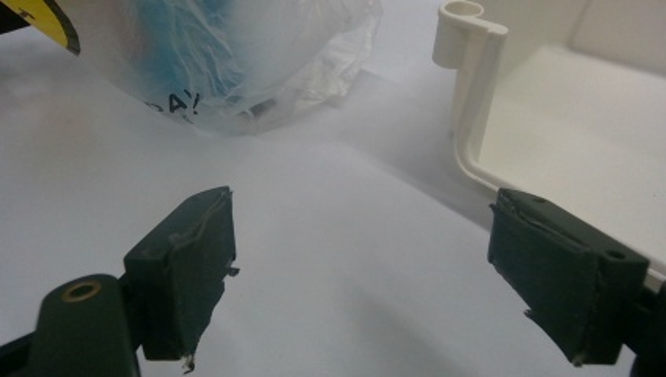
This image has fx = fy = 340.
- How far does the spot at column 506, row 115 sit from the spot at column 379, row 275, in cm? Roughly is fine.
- It's about 15 centimeters.
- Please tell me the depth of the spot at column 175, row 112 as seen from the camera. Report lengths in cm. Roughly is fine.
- Roughly 23 centimeters from the viewpoint.
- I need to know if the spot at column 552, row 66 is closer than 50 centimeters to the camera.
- Yes
